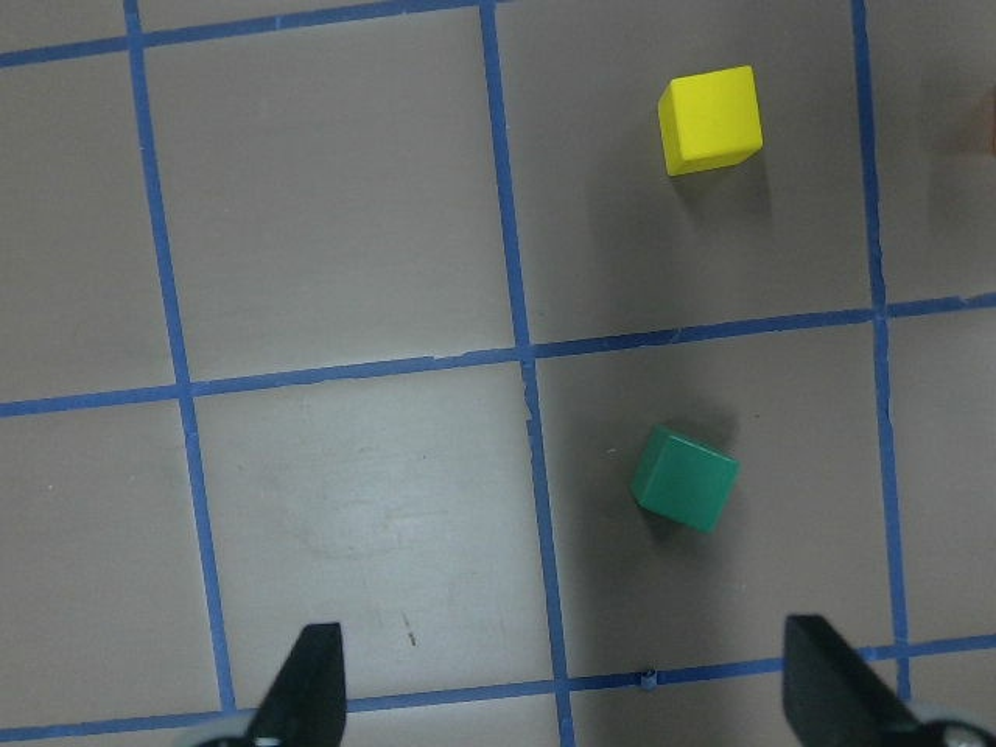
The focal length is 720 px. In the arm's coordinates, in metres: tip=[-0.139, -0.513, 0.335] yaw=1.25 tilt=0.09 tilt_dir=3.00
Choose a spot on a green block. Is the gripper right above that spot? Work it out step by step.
Green block: pixel (682, 483)
Where the gripper would land: (531, 443)
Offset right in the image: about 0.094 m
Offset up in the image: about -0.020 m
Image right, in the arm's axes = (cos(yaw), sin(yaw)) = (cos(1.25), sin(1.25)) = (0.315, 0.949)
Image up, in the arm's axes = (-sin(yaw), cos(yaw)) = (-0.949, 0.315)
Move = offset right * image right + offset up * image up = 0.094 * (0.315, 0.949) + (-0.020) * (-0.949, 0.315) = (0.049, 0.083) m
Target = tip + move = (-0.139, -0.513) + (0.049, 0.083) = (-0.090, -0.430) m
Distance to move = sqrt(0.049^2 + 0.083^2) = 0.096 m
Lined up (within 0.02 m)? 0.096 >= 0.02, so no
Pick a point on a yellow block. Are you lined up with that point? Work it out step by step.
Yellow block: pixel (710, 117)
Where the gripper would land: (531, 443)
Offset right in the image: about 0.111 m
Offset up in the image: about 0.205 m
Image right, in the arm's axes = (cos(yaw), sin(yaw)) = (cos(1.25), sin(1.25)) = (0.315, 0.949)
Image up, in the arm's axes = (-sin(yaw), cos(yaw)) = (-0.949, 0.315)
Move = offset right * image right + offset up * image up = 0.111 * (0.315, 0.949) + 0.205 * (-0.949, 0.315) = (-0.160, 0.170) m
Target = tip + move = (-0.139, -0.513) + (-0.160, 0.170) = (-0.299, -0.343) m
Distance to move = sqrt((-0.160)^2 + 0.170^2) = 0.233 m
Lined up (within 0.02 m)? 0.233 >= 0.02, so no
